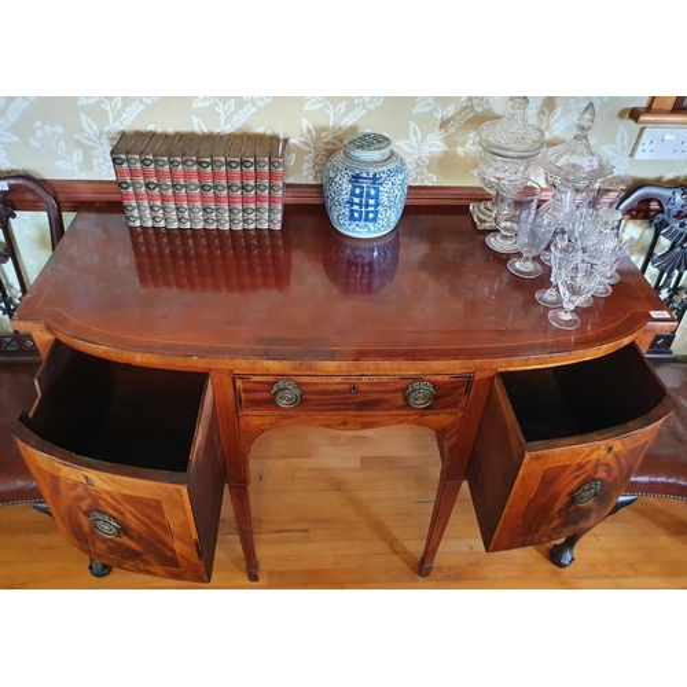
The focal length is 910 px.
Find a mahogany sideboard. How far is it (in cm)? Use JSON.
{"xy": [322, 363], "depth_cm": 173.9}
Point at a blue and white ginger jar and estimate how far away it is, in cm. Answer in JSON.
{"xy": [366, 186], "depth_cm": 192.3}
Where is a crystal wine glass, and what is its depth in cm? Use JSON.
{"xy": [511, 212], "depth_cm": 202.6}
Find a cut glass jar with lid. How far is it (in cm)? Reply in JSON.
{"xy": [504, 153], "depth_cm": 195.3}
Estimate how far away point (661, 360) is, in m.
2.270
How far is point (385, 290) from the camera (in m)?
1.893
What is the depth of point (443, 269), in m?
1.951
